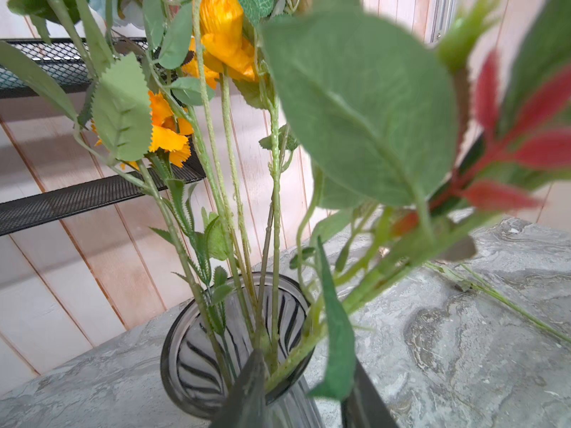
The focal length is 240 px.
Query: Which is closer: the surface at (x=503, y=396), the surface at (x=146, y=261)?
Result: the surface at (x=503, y=396)
Query: How do the surface at (x=260, y=360) and the surface at (x=164, y=413) compare, which is closer to the camera?
Result: the surface at (x=260, y=360)
Query: If I drew a straight line from the surface at (x=413, y=391) to the surface at (x=531, y=252), how long would it be (centimetres)?
Result: 40.1 cm
Query: The surface at (x=195, y=60) is how far from the camera (centimetres)?
Result: 18.1 cm
Query: So how far away from us is the surface at (x=531, y=252) in this picture (centimetres)?
Result: 45.2 cm
Query: The surface at (x=413, y=391) — depth (centimetres)?
Result: 28.9 cm
